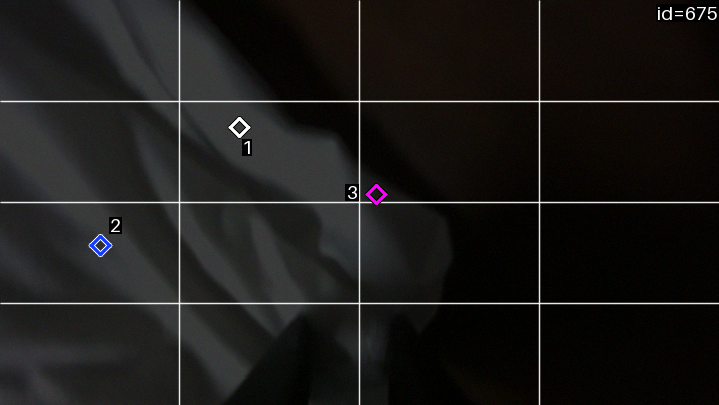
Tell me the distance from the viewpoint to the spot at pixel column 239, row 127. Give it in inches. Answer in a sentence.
Seen from the camera, the spot at pixel column 239, row 127 lies at a depth of 4.2 inches.
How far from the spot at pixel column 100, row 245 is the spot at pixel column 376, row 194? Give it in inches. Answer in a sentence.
The real-world distance between the spot at pixel column 376, row 194 and the spot at pixel column 100, row 245 is approximately 3.5 inches.
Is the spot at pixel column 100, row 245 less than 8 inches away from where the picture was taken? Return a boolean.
True
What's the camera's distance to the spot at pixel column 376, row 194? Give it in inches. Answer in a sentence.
The scene depth at the spot at pixel column 376, row 194 is 3.9 inches.
